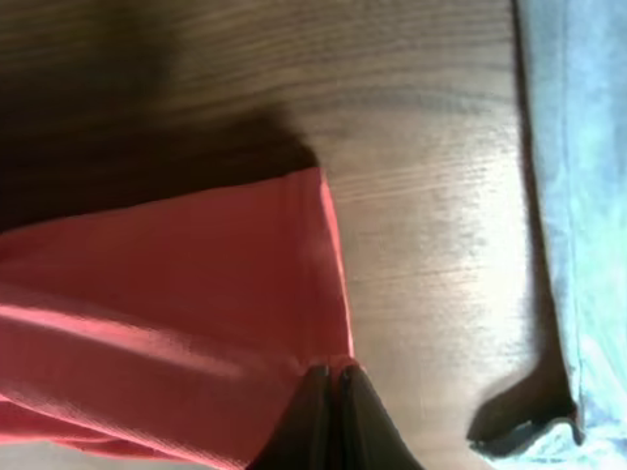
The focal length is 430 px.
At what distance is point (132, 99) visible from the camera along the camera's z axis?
149mm

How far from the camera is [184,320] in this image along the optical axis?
0.595ft

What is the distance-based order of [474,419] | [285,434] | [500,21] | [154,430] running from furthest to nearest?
1. [474,419]
2. [154,430]
3. [500,21]
4. [285,434]

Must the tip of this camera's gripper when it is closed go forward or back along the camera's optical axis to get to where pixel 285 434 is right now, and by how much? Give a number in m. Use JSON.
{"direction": "back", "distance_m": 0.031}

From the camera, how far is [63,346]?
198 millimetres

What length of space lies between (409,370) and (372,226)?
105 mm

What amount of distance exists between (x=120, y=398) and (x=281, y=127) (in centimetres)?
14.7

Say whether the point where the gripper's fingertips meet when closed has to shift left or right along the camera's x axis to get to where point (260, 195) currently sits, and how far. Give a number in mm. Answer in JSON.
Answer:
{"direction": "left", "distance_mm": 25}

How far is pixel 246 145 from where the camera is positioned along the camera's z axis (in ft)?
0.515

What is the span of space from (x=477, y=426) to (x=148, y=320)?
217 mm

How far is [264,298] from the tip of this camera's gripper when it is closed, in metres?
0.084

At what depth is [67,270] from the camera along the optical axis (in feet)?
0.604

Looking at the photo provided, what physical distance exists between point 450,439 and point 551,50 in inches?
10.01

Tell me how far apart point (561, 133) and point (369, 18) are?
7.3 centimetres

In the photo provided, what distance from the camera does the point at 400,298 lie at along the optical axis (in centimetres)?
20.2

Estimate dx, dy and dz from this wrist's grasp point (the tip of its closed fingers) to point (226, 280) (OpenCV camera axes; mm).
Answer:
(-40, -16, 81)

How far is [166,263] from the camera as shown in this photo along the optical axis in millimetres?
177

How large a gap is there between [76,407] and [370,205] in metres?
0.167

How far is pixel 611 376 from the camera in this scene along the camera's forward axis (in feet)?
0.609

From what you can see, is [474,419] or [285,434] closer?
[285,434]

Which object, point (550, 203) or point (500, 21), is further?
point (550, 203)

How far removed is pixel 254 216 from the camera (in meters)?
0.168

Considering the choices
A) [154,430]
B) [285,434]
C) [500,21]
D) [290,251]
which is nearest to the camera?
[285,434]

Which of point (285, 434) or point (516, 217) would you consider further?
point (516, 217)

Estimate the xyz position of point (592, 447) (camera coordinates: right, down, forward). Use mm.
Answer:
(136, 104, 199)

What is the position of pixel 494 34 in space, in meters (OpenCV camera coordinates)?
(0.056, -0.062, 0.128)

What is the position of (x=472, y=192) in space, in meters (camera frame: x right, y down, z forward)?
(0.062, -0.017, 0.163)
